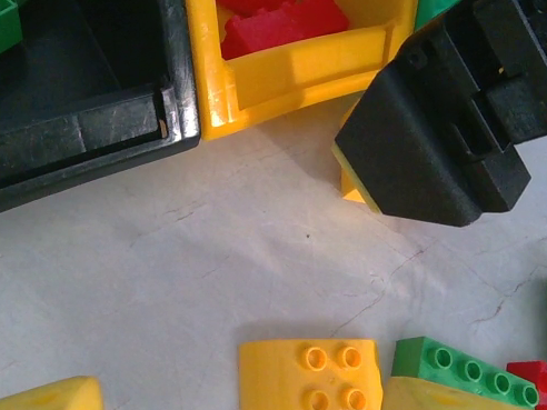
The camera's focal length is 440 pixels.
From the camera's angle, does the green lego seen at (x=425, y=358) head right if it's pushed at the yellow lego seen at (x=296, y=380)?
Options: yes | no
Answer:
no
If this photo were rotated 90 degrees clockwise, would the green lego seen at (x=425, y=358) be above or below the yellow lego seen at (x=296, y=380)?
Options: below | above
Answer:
below
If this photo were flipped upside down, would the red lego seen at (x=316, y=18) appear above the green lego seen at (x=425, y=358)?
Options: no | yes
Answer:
no
